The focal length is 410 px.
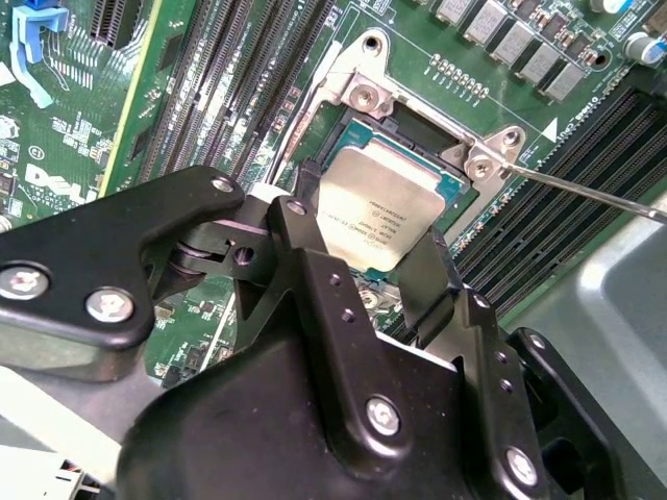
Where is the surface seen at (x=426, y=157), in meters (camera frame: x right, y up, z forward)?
(0.032, 0.030, 0.140)

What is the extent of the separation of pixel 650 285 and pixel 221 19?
0.168 meters

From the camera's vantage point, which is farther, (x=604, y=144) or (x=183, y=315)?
(x=183, y=315)

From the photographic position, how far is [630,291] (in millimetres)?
151

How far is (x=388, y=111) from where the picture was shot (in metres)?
0.130

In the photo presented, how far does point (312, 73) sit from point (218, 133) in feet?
0.120

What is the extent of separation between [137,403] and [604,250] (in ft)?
0.570

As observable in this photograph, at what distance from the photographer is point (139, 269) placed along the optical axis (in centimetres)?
7.0

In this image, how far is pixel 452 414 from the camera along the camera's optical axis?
0.081 m

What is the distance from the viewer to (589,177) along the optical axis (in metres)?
0.144

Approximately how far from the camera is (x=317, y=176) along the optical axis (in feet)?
0.434

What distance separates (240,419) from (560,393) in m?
0.082

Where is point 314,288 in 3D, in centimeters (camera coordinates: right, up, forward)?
(-0.4, -0.8, 8.1)

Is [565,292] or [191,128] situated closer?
[191,128]

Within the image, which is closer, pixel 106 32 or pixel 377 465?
pixel 377 465

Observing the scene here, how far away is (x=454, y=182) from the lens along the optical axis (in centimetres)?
14.3

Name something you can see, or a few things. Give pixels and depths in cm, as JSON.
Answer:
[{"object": "cpu", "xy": [377, 199], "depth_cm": 14.3}]

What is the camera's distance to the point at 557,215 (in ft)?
0.503
